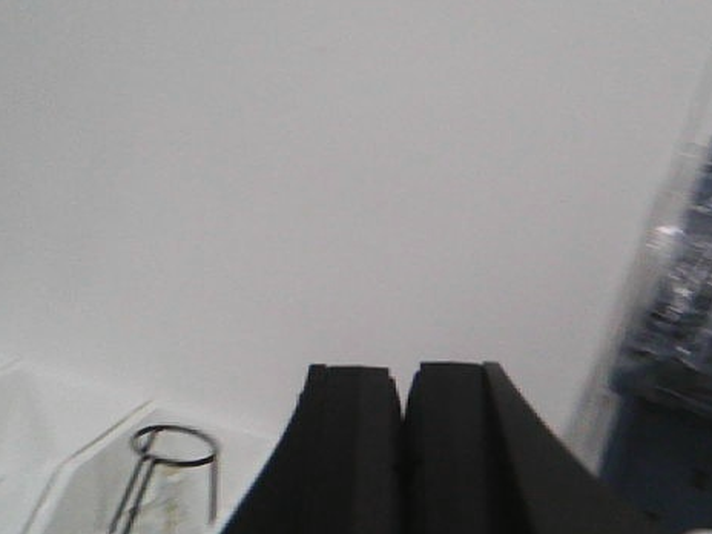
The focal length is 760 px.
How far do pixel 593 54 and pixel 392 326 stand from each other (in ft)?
1.17

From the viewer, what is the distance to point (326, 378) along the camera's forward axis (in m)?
0.11

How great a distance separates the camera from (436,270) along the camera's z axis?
32.15 inches

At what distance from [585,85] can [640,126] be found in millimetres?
72

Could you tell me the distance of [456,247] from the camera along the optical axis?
0.81 meters

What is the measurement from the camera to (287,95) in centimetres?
81.5

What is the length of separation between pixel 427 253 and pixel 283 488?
0.73 meters

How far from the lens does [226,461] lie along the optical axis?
0.84m

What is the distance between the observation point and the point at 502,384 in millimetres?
110

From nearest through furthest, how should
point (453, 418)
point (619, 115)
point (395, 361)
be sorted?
point (453, 418) < point (619, 115) < point (395, 361)

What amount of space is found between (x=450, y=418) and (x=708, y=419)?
75.9 cm

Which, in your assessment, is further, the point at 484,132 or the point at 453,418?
the point at 484,132

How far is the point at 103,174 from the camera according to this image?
852mm

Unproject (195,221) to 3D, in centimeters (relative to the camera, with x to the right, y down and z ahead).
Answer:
(-17.5, -5.0, 84.5)

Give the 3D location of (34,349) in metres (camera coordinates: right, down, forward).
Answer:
(-0.357, 0.090, 0.886)

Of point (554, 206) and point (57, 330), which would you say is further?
point (57, 330)

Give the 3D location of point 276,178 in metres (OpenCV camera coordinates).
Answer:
(-0.085, -0.096, 0.827)

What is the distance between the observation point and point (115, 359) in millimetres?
875

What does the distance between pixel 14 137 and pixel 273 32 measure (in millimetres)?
311

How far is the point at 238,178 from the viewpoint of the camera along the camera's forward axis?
83.3cm

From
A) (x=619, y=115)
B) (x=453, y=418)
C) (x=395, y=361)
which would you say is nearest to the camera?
(x=453, y=418)

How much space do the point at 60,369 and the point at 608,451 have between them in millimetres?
601
